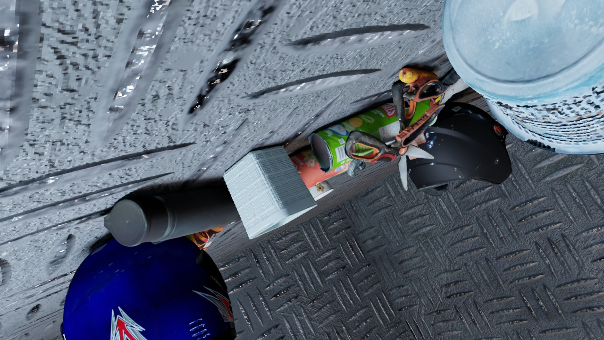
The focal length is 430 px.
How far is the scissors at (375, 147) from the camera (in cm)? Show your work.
Edge pixels: (348, 174), (442, 106)
Physical size parallel to the image plane ≈ 19.4 cm
Size in the image = √((442 - 348)² + (174 - 106)²) = 116 px
Distance from the camera = focal length · physical size / size in the image = 430 · 19.4 / 116 = 71.9 cm
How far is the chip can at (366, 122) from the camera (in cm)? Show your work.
Edge pixels: (312, 153), (429, 105)
Physical size parallel to the image plane ≈ 21.9 cm
Size in the image = √((429 - 312)² + (153 - 105)²) = 126 px
Distance from the camera = focal length · physical size / size in the image = 430 · 21.9 / 126 = 74.7 cm
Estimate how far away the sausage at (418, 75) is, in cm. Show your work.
Edge pixels: (398, 74), (438, 79)
Physical size parallel to the image plane ≈ 6.2 cm
Size in the image = √((438 - 398)² + (79 - 74)²) = 40 px
Distance from the camera = focal length · physical size / size in the image = 430 · 6.2 / 40 = 66.7 cm
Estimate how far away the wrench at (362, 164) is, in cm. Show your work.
Edge pixels: (347, 174), (394, 155)
Physical size parallel to the image plane ≈ 10.2 cm
Size in the image = √((394 - 347)² + (174 - 155)²) = 51 px
Distance from the camera = focal length · physical size / size in the image = 430 · 10.2 / 51 = 86.0 cm
